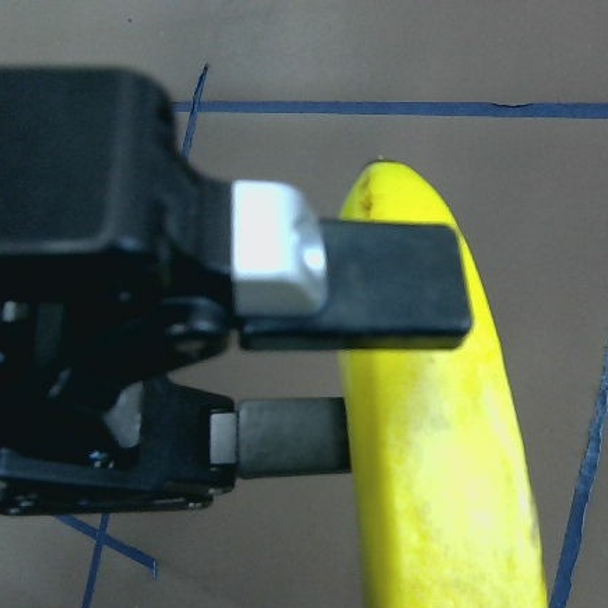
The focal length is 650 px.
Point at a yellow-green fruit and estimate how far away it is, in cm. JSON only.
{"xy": [447, 510], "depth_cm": 12.8}
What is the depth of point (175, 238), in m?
0.102
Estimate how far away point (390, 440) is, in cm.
13.2
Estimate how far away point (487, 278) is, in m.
0.431
